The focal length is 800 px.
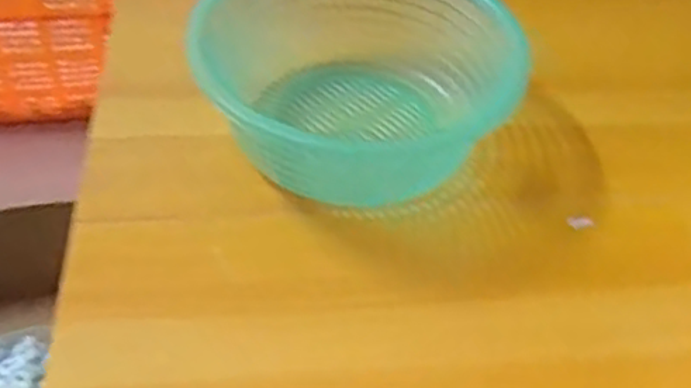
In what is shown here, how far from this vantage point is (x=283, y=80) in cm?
68.4

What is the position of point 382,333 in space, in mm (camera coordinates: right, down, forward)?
(24, 92, 535)

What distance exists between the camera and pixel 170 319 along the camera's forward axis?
1.753ft

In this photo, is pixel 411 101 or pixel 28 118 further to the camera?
pixel 28 118

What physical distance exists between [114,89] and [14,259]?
1.790 ft

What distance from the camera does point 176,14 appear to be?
0.689 m

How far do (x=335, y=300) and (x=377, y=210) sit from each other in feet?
0.248

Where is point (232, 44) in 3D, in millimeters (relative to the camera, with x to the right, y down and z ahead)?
(-87, -117, 630)

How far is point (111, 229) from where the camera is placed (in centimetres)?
56.6

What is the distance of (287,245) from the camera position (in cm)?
58.3

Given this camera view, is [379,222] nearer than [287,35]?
Yes

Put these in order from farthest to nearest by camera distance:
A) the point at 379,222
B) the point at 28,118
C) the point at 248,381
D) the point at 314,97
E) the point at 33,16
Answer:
the point at 28,118 > the point at 33,16 > the point at 314,97 > the point at 379,222 > the point at 248,381

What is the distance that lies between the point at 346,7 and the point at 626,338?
355mm

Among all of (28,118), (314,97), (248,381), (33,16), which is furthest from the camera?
(28,118)

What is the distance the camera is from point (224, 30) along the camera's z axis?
2.028ft

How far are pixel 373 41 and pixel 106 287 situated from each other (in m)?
0.316

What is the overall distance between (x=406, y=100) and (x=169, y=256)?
225 millimetres

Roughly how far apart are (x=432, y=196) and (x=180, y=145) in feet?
0.662

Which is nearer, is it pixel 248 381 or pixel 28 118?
pixel 248 381

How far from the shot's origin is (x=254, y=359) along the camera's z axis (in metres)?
0.527

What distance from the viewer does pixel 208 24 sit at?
23.81 inches

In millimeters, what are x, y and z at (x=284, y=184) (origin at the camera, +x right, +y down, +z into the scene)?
(-43, -7, 575)

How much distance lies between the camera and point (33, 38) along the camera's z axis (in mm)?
1274
